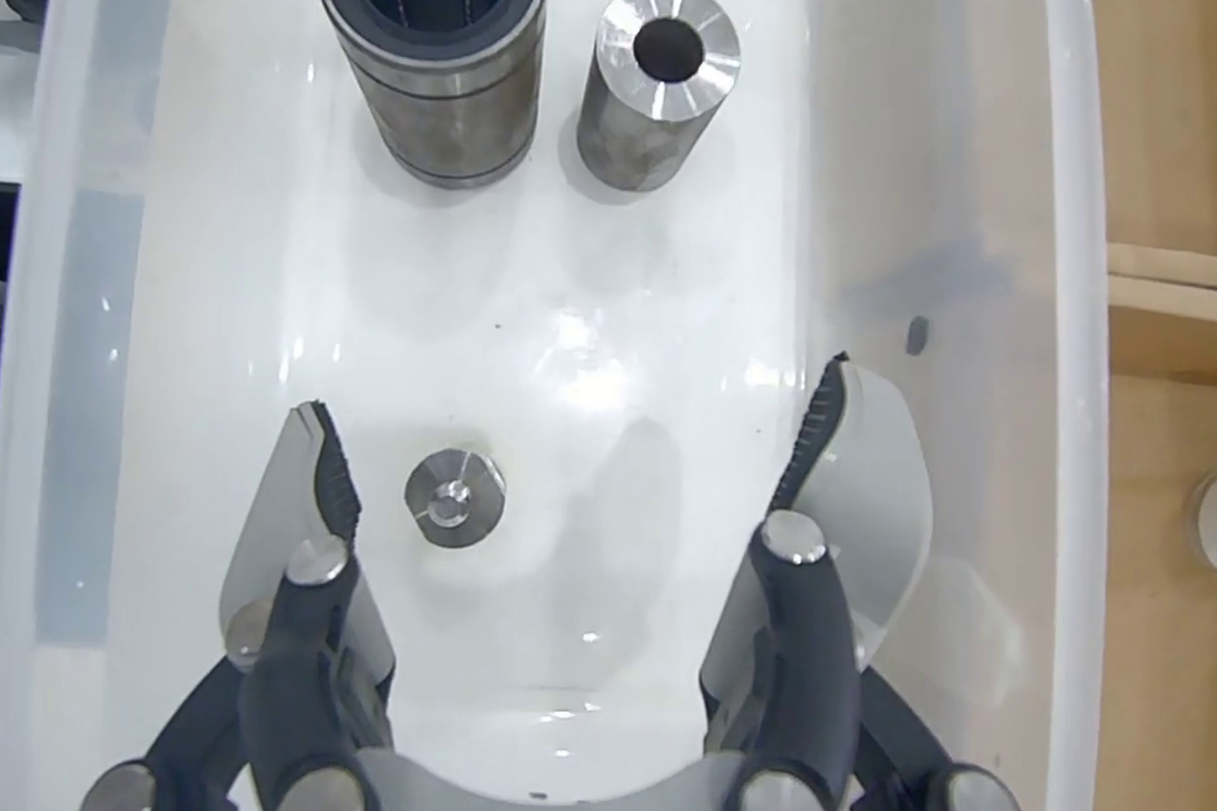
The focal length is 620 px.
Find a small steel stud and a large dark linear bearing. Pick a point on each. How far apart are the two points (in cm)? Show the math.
Small steel stud: pixel (454, 496), depth ≈ 17.9 cm
Large dark linear bearing: pixel (433, 60), depth ≈ 13.1 cm
Gap across the image ≈ 10.1 cm
Depth gap = 17.9 − 13.1 = 4.8 cm
Total distance = √(gap across the image² + depth gap²) = √(10.1² + 4.8²) = 11.2 cm
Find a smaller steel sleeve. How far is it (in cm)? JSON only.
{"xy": [658, 87], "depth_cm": 15.3}
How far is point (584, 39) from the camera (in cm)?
20.5
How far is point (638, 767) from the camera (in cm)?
19.7
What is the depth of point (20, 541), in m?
0.096
